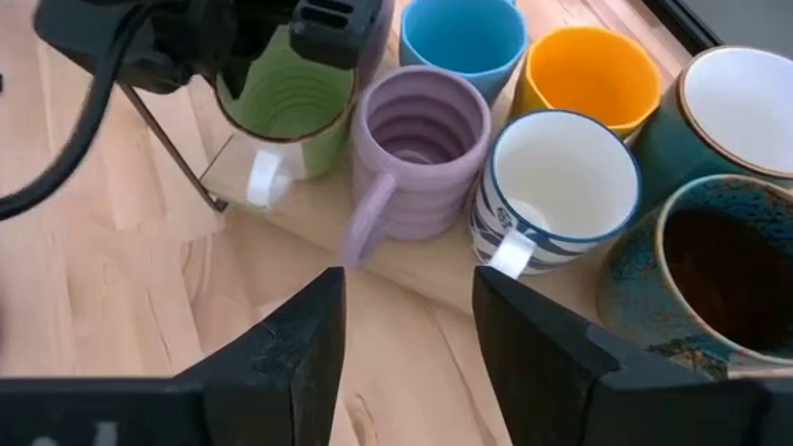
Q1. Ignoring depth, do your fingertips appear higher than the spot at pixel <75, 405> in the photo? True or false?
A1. true

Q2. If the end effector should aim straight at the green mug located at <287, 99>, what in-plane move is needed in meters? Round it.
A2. 0.07 left; 0.02 up

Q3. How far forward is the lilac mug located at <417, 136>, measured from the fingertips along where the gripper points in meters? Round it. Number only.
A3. 0.22

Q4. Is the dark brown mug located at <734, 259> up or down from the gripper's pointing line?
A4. down

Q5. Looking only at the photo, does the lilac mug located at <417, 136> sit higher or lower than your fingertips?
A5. higher

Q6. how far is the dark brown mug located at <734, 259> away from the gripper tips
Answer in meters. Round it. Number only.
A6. 0.26

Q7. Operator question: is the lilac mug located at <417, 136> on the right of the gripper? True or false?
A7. true

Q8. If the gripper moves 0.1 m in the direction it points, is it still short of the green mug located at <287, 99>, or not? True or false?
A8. true

